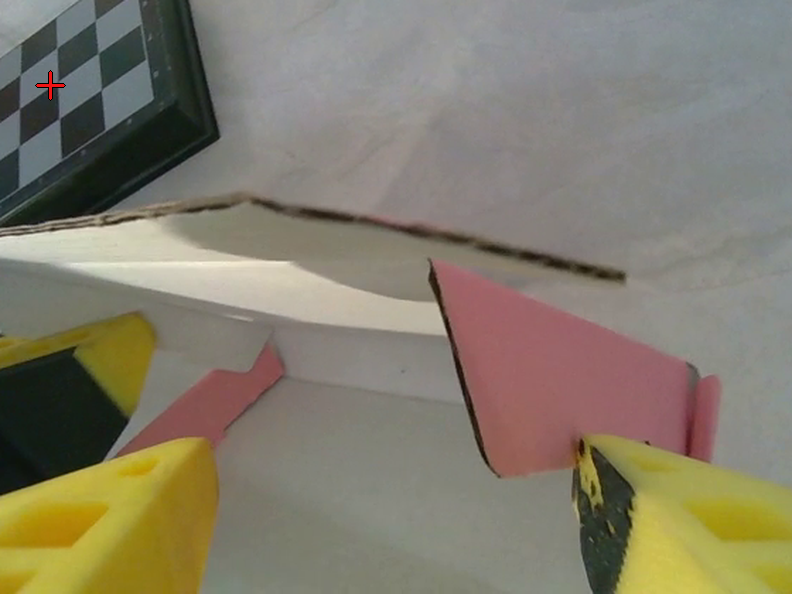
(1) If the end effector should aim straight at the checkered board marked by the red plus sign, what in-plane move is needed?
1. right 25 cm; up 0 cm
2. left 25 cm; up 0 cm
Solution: 2
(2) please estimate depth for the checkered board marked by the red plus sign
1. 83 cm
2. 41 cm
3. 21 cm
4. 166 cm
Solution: 2
